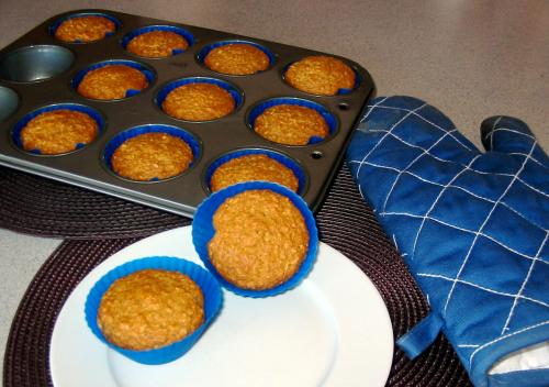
does the camera sit more than 260 mm from the surface at <244, 308>
[A] Yes
[B] No

[A]

What distance separates the baked muffin seen at <150, 309> from the camera?
[A] 771 mm
[B] 425 mm

[B]

Which of the blue silicone baking cup seen at <166, 265> and the surface at <191, 117> is the camera farther from?
[A] the blue silicone baking cup seen at <166, 265>
[B] the surface at <191, 117>

[B]

In three-dimensional space, how far apart are the blue silicone baking cup seen at <166, 265> and the muffin tin cavity seen at <259, 152>?
[A] 235 mm
[B] 140 mm

[B]

Estimate, in the real 3D scene, the distance from the surface at <324, 218> to the baked muffin seen at <150, 309>.
[A] 155 mm
[B] 261 mm
[C] 93 mm

[A]

What's the depth to the muffin tin cavity seen at <259, 152>?
[A] 363 mm
[B] 570 mm

[B]

depth from camera for the surface at <390, 107>
[A] 596 mm
[B] 1044 mm

[A]

what depth is the surface at <324, 218> at
[A] 4825 mm
[B] 2327 mm
[C] 1123 mm
[D] 542 mm

[D]

